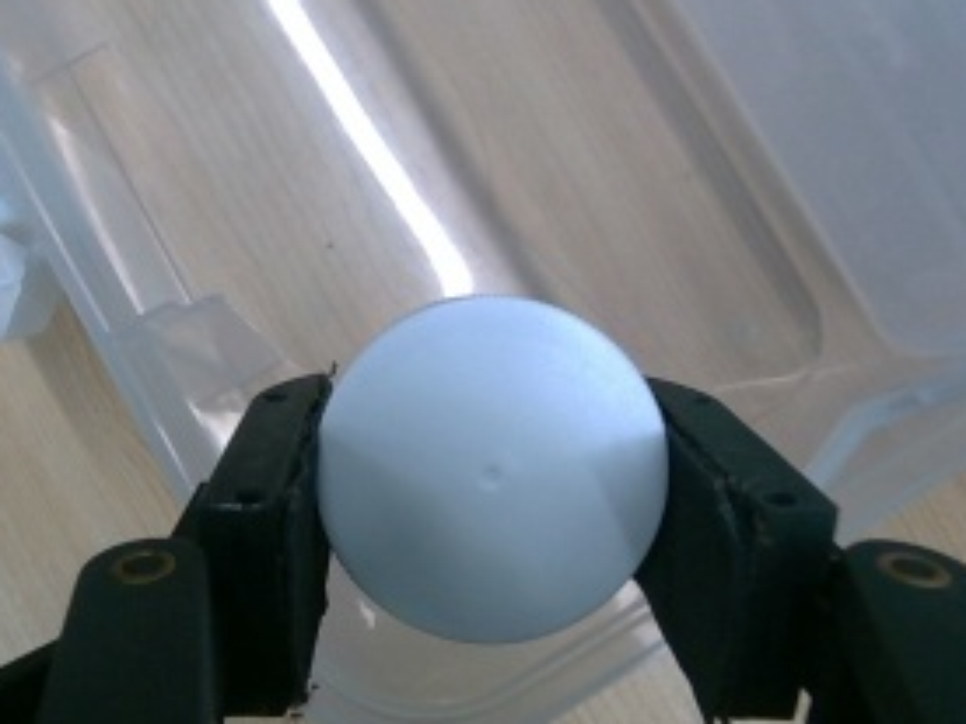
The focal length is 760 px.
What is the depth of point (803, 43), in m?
0.257
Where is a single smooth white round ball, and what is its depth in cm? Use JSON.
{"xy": [495, 459], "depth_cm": 8.5}
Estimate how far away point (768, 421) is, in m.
0.244
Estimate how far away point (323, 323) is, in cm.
24.3
